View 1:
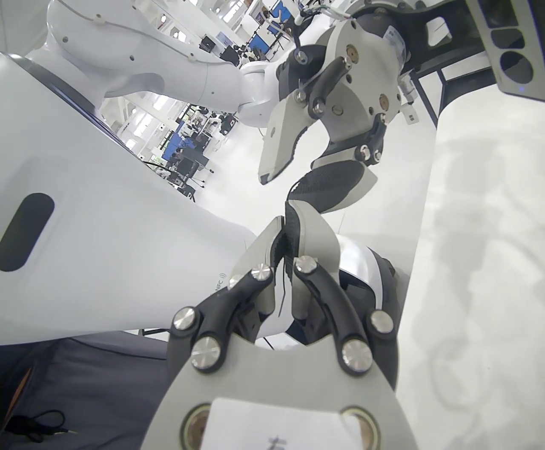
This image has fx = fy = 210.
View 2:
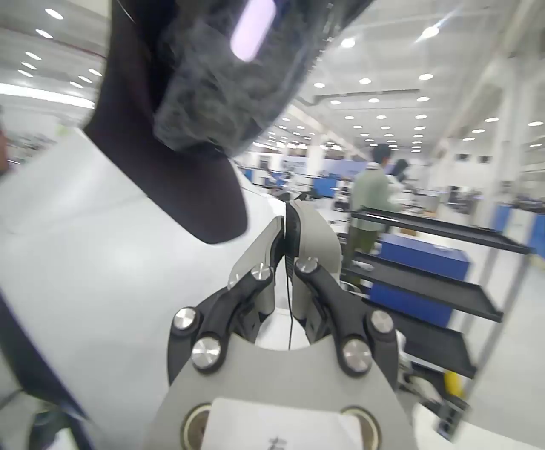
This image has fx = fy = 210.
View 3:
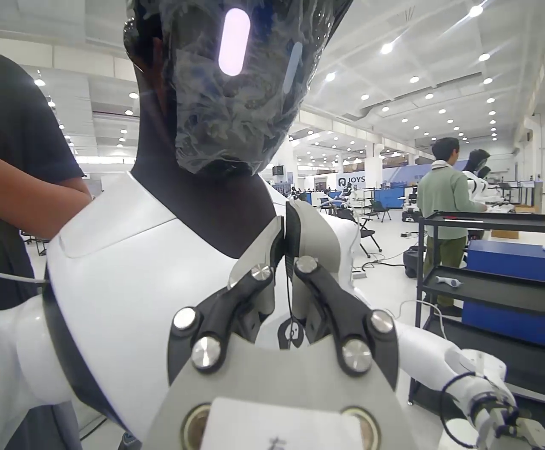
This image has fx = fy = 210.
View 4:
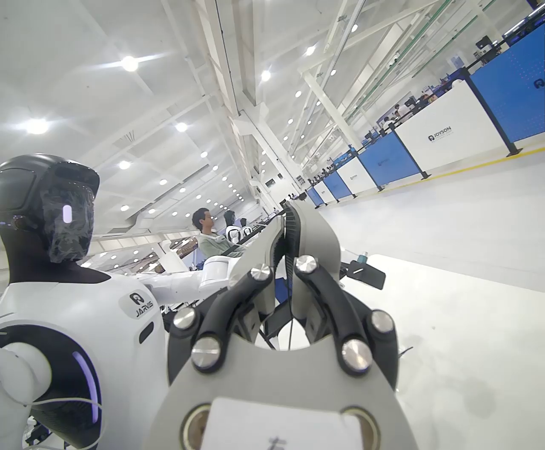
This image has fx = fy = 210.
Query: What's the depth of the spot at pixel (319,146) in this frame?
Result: Roughly 633.6cm.
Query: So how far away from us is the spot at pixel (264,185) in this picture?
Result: The spot at pixel (264,185) sits about 656.7cm away.
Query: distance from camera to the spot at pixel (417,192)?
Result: That's 349.0cm.
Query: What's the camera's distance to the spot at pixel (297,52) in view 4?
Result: 419.8cm, roughly.
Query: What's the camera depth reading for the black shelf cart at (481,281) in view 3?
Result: 104.2cm.
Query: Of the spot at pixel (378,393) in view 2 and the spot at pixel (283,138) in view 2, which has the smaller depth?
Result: The spot at pixel (378,393) in view 2 is closest.
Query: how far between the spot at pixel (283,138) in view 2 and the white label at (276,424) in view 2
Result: The distance is about 662.8cm.
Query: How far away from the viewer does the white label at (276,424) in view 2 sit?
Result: Depth: 4.5cm.
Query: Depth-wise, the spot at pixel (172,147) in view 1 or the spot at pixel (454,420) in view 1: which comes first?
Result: The spot at pixel (454,420) in view 1 is closest.
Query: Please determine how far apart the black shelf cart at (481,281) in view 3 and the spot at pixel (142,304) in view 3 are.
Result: Straight line: 151.5cm.
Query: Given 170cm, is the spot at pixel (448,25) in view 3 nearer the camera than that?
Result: no
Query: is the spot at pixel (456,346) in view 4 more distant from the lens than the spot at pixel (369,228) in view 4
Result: no
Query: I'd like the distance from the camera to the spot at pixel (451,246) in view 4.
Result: That's 178.5cm.
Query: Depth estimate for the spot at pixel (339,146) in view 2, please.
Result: 642.1cm or so.
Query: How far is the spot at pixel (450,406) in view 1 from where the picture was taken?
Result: I'd estimate 19.5cm.
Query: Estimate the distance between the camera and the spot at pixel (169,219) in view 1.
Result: It's 28.1cm away.
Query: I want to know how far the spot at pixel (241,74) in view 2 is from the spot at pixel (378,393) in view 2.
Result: Roughly 16.4cm.
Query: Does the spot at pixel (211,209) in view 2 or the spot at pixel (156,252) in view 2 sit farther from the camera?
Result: The spot at pixel (211,209) in view 2 is further away.
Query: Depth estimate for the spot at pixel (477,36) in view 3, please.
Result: It's about 311.9cm away.
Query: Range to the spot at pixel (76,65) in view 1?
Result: Roughly 20.6cm from the viewpoint.
